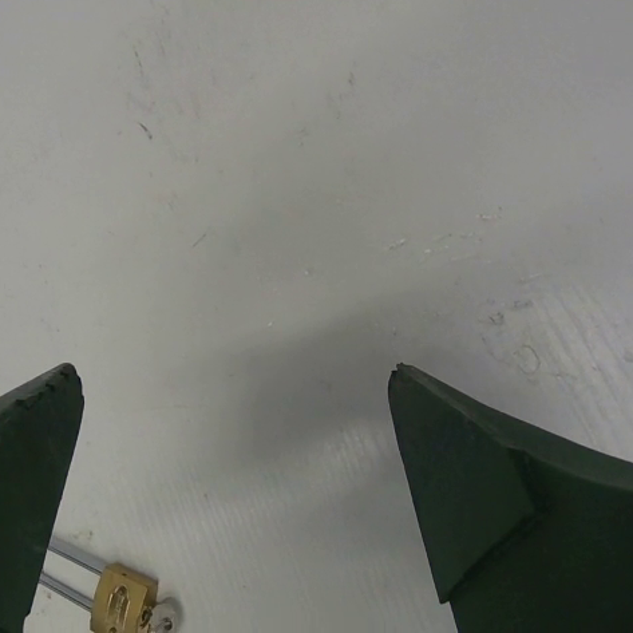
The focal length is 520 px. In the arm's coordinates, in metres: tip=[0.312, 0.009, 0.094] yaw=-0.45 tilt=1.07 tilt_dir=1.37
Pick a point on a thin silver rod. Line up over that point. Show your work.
Thin silver rod: at (86, 605)
Going straight down, the gripper lands at: (315, 379)
Offset right in the image ≈ -0.118 m
Offset up in the image ≈ -0.110 m
Image right, in the arm's axes = (cos(yaw), sin(yaw)) = (cos(-0.45), sin(-0.45)) = (0.900, -0.435)
Image up, in the arm's axes = (-sin(yaw), cos(yaw)) = (0.435, 0.900)
Move = offset right × image right + offset up × image up = -0.118 × (0.900, -0.435) + (-0.110) × (0.435, 0.900) = (-0.154, -0.048) m
New position = tip + move = (0.312, 0.009) + (-0.154, -0.048) = (0.158, -0.039) m
Distance to move = √((-0.154)² + (-0.048)²) = 0.161 m
Lined up already (within 0.02 m)? 0.161 ≥ 0.02, so no
